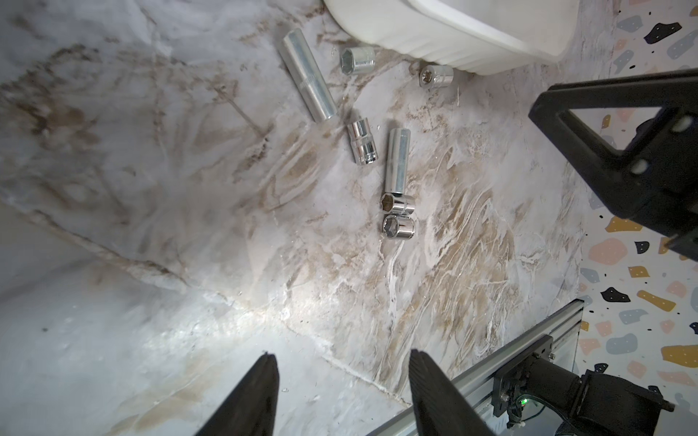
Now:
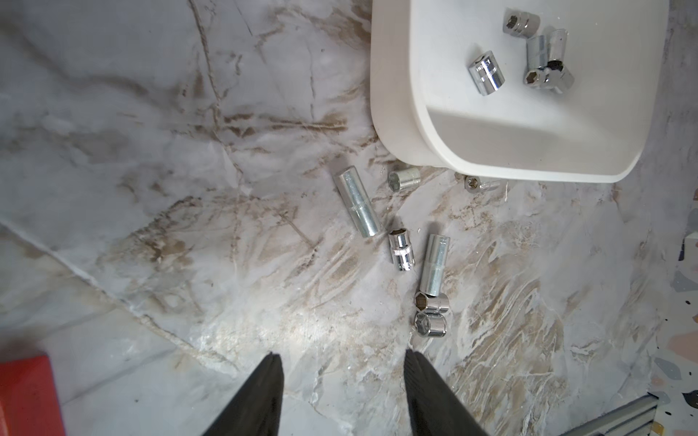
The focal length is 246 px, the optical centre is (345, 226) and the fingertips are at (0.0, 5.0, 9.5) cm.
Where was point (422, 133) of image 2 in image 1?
out of view
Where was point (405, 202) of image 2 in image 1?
[362, 93]
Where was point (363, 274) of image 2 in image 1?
[324, 172]
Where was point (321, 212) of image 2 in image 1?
[268, 92]
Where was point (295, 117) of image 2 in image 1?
out of view
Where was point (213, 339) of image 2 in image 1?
[148, 246]
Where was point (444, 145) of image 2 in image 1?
out of view
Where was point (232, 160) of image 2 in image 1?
[138, 3]
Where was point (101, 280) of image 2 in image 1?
out of view
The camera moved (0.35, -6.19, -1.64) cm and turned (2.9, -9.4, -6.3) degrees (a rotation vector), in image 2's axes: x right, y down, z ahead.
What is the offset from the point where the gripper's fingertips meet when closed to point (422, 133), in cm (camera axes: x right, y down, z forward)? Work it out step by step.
Same point in image 1: out of view, so can't triangulate
Depth: about 12.1 cm
Right of the camera: about 3.8 cm
Down from the camera: about -4.3 cm
From the fingertips = (right, down, depth) - fingertips = (3.8, -4.3, 12.1) - (0.0, 5.0, 9.5) = (3.8, -9.3, 2.6) cm
Between the fingers? no
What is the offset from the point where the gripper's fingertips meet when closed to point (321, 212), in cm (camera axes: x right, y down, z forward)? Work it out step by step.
Same point in image 1: (268, 92)
Lens distortion: small
Without the rotation = (268, 92) rotated by (-2.9, 9.4, 6.3) degrees = (325, 107)
Parallax in y = 107 - 212 = -105 px
Pixels from centre = 107 - 226 = -119 px
Depth = (focal length * move down - pixels from centre * move ahead) / parallax = (246 * (-6.19) - (-119) * (-1.64)) / (-105) = (-1522.74 - 195.16) / (-105) = -1717.9 / (-105) = 16.4 cm
Right of the camera = (x - centre x) * depth / focal length = (321 - 345) * 16.4 / 246 = -1.6 cm
Down from the camera = (y - centre y) * depth / focal length = (212 - 226) * 16.4 / 246 = -0.9 cm
From the fingertips = (right, down, depth) - fingertips = (-1.6, -0.9, 16.4) - (0.0, 5.0, 9.5) = (-1.6, -5.9, 6.9) cm
Between the fingers? no
